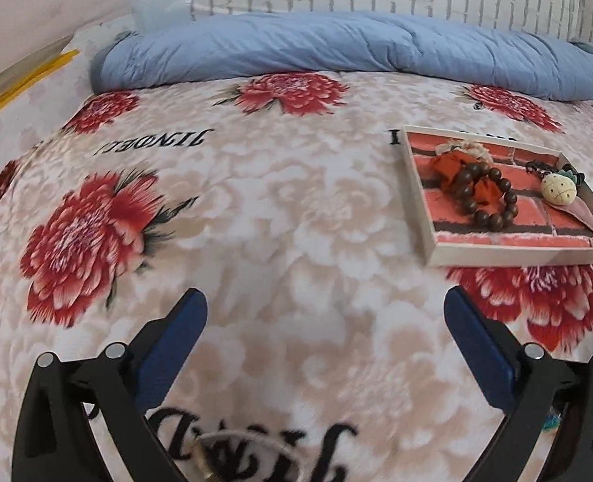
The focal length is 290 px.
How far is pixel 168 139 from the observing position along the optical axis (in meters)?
0.467

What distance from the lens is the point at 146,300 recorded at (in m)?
0.256

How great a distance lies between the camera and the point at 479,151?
32.6 centimetres

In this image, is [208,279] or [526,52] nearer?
[208,279]

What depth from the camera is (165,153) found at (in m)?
0.433

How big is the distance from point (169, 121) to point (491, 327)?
62.1 centimetres

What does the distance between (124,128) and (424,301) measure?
0.666 meters

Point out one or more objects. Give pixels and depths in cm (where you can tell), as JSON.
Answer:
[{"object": "pineapple hair clip", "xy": [559, 189], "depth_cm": 27.4}, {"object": "clear oval ring", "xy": [249, 464]}, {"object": "cream scrunchie", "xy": [469, 149], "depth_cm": 34.9}, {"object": "shallow cream tray", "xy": [526, 257], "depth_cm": 23.1}, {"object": "orange scrunchie", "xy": [446, 164], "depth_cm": 31.0}, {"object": "brown bead bracelet", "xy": [484, 218]}]

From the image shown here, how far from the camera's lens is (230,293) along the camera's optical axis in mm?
261

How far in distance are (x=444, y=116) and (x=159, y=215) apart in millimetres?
525

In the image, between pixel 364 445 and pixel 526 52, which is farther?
pixel 526 52

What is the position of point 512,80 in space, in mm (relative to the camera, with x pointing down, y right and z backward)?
(-456, 626, -571)

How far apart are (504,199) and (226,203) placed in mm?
350

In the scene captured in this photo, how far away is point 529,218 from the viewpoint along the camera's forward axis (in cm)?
28.9

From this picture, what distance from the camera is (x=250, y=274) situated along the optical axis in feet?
0.896

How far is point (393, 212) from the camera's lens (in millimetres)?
318

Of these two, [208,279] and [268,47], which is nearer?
[208,279]

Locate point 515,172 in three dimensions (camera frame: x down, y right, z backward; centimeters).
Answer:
(-10.1, 34.8, -35.5)
